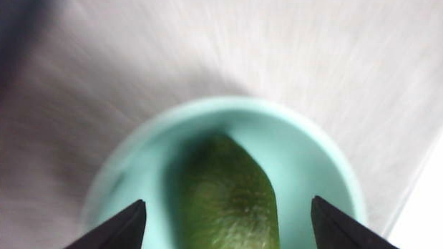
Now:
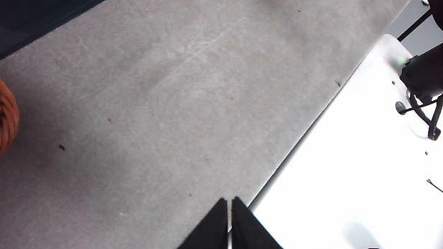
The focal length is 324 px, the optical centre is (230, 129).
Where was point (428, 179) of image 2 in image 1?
out of view
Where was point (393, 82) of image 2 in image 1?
out of view
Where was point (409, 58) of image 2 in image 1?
out of view
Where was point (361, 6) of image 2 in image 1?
out of view
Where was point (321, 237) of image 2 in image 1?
out of view
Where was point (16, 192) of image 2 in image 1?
out of view
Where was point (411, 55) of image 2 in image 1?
out of view
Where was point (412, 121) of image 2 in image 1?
out of view
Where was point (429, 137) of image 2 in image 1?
out of view
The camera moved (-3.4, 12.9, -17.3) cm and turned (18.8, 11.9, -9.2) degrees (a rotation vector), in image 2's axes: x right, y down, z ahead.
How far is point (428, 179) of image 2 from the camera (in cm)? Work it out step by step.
Same point in image 1: out of view, so can't triangulate
Depth: about 43.0 cm
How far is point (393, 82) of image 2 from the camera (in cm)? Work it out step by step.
Same point in image 1: out of view, so can't triangulate
Depth: about 46.2 cm
